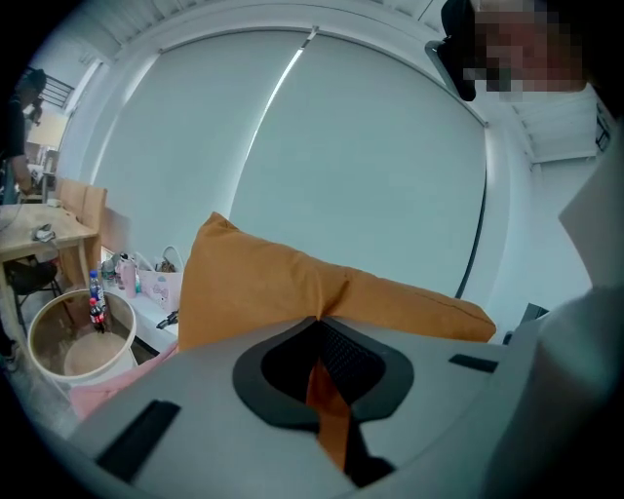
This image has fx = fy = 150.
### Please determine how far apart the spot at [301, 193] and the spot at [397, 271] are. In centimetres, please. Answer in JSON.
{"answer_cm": 66.2}

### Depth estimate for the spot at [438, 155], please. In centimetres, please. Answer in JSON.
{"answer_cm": 65.8}

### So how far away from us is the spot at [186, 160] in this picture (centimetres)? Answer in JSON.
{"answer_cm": 61.6}

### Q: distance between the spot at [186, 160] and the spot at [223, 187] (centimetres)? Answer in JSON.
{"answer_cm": 32.8}

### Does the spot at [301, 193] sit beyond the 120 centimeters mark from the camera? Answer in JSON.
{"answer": false}

